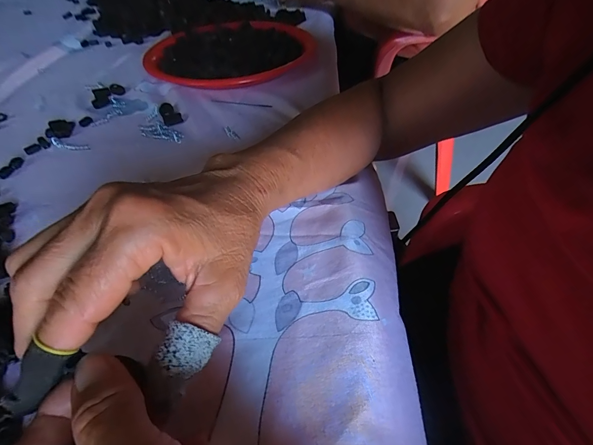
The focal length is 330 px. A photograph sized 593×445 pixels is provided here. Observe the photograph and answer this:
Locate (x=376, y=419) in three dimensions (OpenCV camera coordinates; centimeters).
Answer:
(4.3, 10.5, 17.5)

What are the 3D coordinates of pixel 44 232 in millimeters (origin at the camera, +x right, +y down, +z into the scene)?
(-119, 5, 156)

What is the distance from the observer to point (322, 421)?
173 mm

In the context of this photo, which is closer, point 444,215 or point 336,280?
point 336,280

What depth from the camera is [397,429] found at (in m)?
0.18

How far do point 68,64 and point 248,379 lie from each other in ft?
2.03

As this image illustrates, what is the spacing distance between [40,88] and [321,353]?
563mm

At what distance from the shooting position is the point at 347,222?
268mm

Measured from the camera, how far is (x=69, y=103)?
442mm

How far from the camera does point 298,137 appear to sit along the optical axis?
25.4 cm

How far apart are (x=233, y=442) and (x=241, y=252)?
0.315 ft

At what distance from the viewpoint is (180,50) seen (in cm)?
52.9

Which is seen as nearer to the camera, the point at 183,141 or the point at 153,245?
the point at 153,245

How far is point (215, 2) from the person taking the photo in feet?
2.38

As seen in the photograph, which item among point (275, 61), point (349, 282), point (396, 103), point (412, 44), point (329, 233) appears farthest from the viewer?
point (412, 44)

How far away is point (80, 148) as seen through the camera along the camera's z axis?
1.211ft

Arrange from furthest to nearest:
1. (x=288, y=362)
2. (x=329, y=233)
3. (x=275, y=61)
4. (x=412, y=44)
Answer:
1. (x=412, y=44)
2. (x=275, y=61)
3. (x=329, y=233)
4. (x=288, y=362)

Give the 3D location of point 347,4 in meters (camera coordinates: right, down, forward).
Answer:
(0.104, -0.449, 0.681)

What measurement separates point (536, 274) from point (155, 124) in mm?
397

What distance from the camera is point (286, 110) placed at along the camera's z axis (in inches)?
16.45

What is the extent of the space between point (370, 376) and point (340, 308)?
1.76 inches

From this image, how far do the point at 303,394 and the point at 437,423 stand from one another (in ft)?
0.40

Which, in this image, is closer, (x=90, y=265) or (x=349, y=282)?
(x=90, y=265)
